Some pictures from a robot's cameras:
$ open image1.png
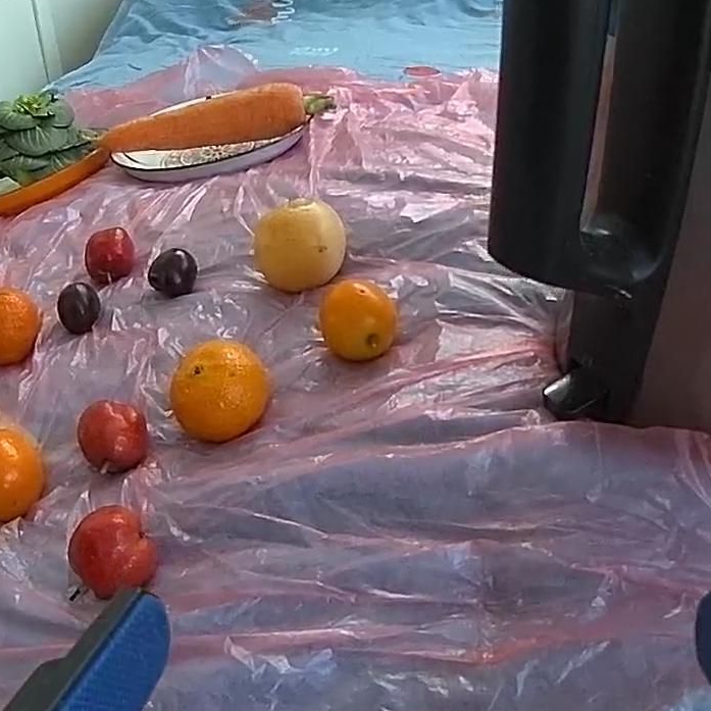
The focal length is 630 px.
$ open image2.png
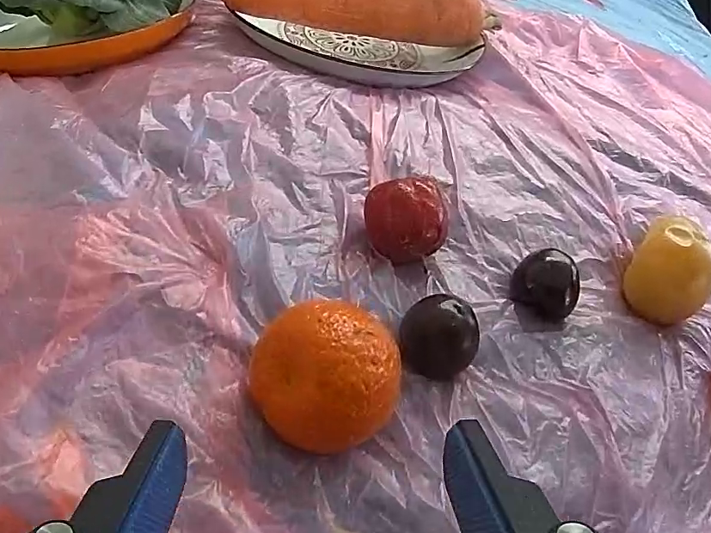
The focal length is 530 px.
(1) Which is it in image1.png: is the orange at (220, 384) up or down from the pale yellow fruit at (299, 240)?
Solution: down
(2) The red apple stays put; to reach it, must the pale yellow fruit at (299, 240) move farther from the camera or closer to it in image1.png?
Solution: closer
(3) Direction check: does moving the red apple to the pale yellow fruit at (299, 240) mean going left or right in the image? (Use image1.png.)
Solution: right
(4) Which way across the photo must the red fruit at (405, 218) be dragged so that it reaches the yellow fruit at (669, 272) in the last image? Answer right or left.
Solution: right
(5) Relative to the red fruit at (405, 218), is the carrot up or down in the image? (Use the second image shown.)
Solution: up
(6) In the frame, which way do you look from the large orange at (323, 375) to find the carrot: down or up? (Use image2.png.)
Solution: up
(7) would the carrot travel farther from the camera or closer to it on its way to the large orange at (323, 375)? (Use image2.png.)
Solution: closer
